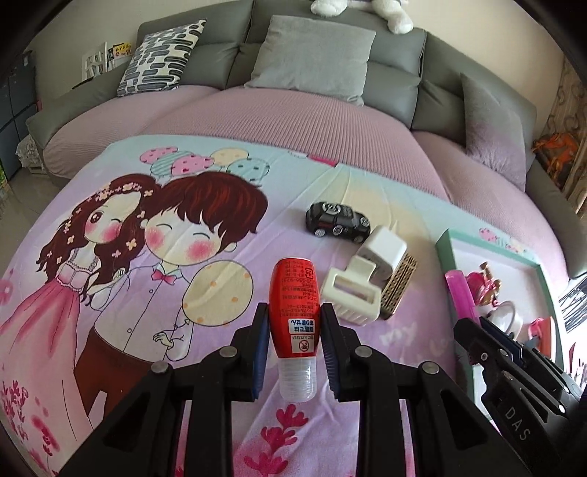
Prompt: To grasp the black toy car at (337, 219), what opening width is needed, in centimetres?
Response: 3.4 cm

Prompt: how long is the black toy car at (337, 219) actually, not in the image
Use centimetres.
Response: 7.3 cm

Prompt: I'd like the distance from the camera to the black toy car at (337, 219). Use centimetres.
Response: 22.4 cm

